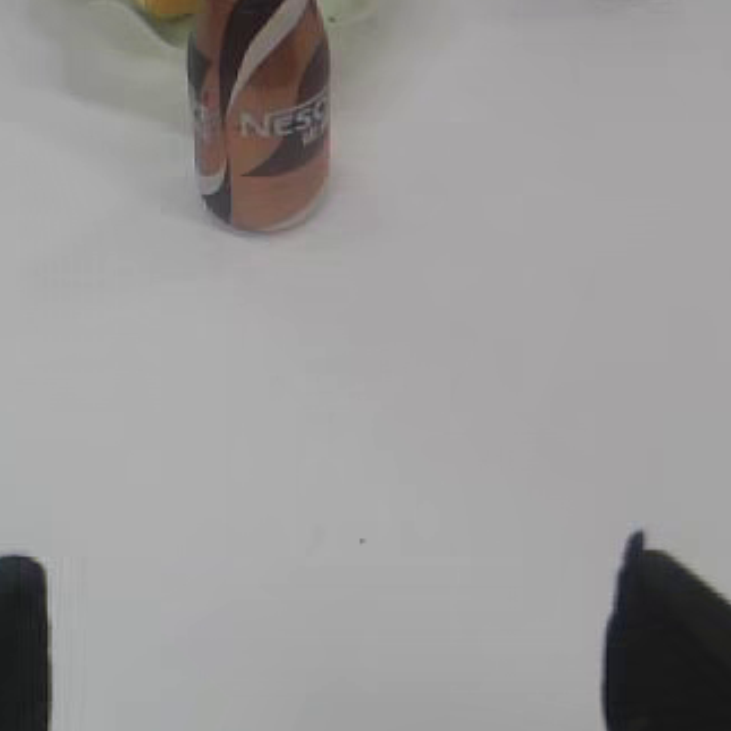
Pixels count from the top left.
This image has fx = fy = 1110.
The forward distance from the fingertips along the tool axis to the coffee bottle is 319 mm.
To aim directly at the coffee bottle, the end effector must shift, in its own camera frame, up.
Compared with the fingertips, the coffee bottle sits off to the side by 22 mm to the left.
